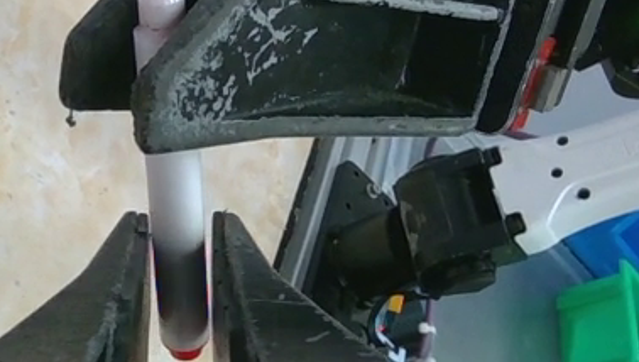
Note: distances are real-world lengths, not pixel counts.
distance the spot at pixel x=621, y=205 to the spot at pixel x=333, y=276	0.203 meters
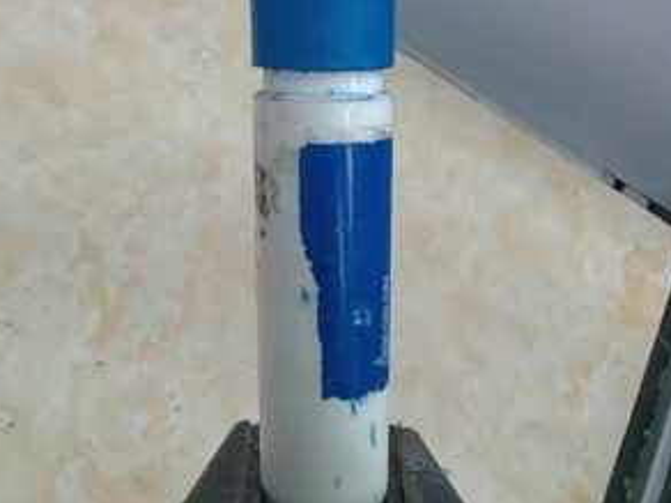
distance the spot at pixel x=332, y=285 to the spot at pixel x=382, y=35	0.026 meters
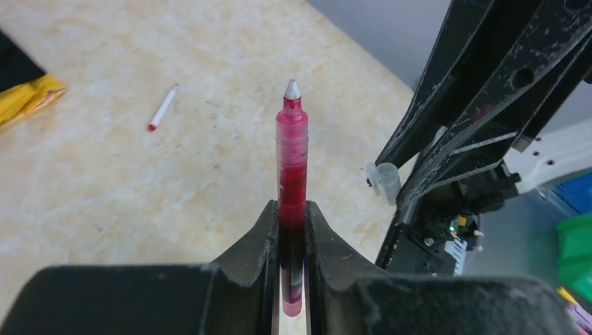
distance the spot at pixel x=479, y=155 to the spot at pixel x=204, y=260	0.308 meters
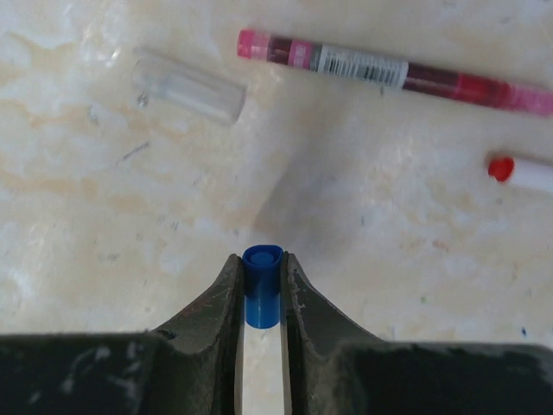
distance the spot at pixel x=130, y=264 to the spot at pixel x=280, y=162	0.091 meters
